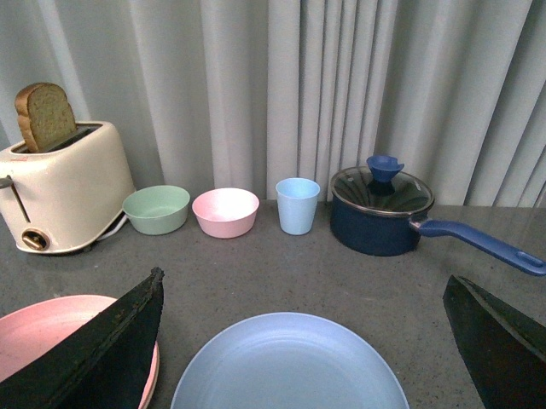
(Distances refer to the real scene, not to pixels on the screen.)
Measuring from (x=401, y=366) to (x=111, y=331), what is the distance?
38.7 cm

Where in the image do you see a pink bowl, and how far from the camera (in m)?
(226, 212), 0.643 m

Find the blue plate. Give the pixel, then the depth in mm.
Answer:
(290,367), 374 mm

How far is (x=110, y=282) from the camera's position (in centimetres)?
49.2

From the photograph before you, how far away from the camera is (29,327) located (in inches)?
15.57

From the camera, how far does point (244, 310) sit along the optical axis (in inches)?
17.72

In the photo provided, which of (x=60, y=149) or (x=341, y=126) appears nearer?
(x=60, y=149)

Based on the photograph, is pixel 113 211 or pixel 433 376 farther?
pixel 113 211

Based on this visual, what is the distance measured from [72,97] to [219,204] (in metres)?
0.329

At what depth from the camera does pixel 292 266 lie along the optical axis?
0.527m

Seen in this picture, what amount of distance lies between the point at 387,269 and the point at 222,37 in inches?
17.57

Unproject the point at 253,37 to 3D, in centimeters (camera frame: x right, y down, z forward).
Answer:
(-3.3, -28.9, 56.9)

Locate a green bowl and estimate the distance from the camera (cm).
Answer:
(155, 209), 65.3 cm

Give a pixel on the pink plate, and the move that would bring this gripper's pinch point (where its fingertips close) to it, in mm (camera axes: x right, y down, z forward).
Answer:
(43, 333), offset (-279, 125, 296)

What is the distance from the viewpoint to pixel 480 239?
1.417 ft

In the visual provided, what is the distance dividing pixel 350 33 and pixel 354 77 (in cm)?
7.0

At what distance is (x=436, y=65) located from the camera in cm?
55.6

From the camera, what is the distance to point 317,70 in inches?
22.05

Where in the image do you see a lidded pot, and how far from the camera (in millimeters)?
(381, 214), 501 millimeters

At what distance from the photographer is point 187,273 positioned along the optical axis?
0.509 metres

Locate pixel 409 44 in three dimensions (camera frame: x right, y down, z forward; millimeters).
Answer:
(230, -277, 568)

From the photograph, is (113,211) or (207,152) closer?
(113,211)
